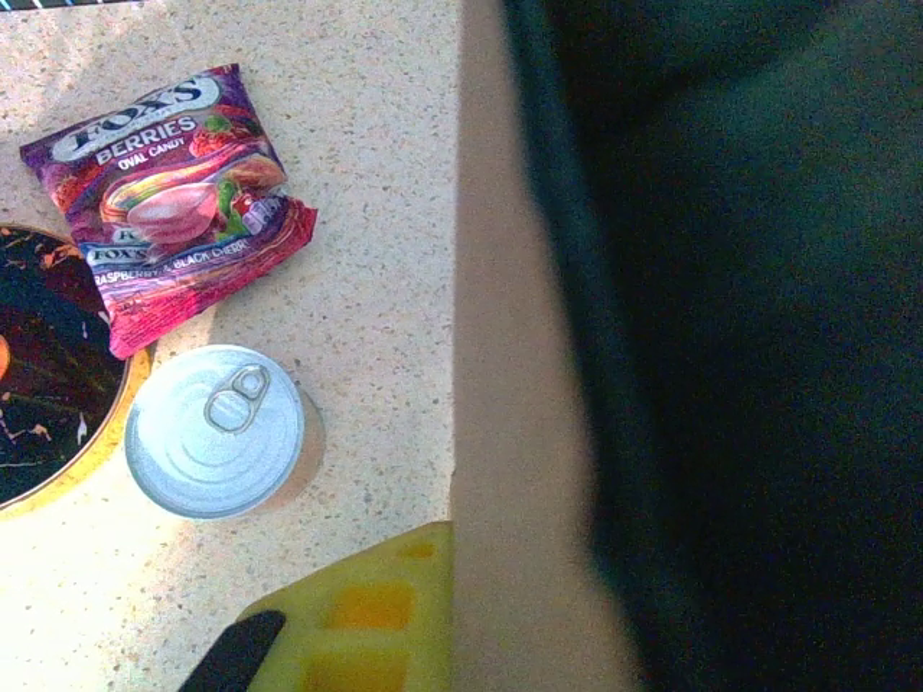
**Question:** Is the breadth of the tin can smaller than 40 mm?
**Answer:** no

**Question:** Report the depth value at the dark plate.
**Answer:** roughly 275 mm

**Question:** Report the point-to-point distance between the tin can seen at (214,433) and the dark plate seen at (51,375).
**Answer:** roughly 106 mm

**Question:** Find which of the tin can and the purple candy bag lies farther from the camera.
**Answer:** the purple candy bag

